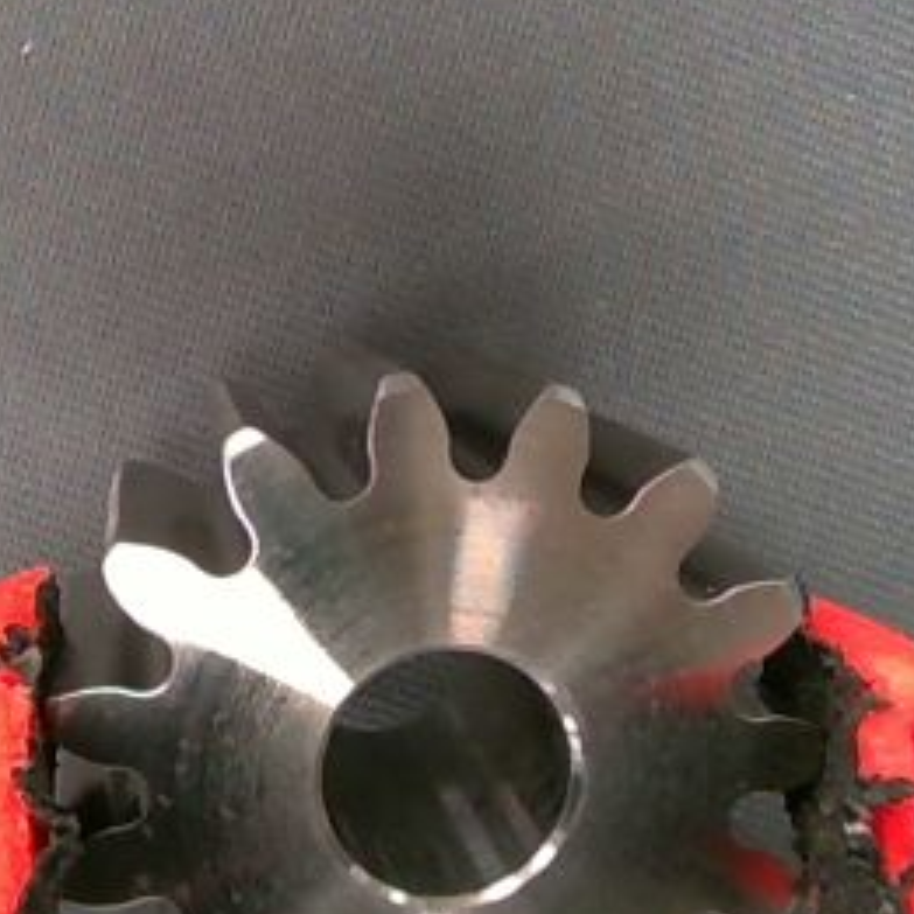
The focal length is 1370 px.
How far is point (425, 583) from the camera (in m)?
0.080
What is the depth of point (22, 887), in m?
0.071
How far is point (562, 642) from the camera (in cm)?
8.1
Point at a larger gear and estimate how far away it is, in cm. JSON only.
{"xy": [442, 768], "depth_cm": 8.4}
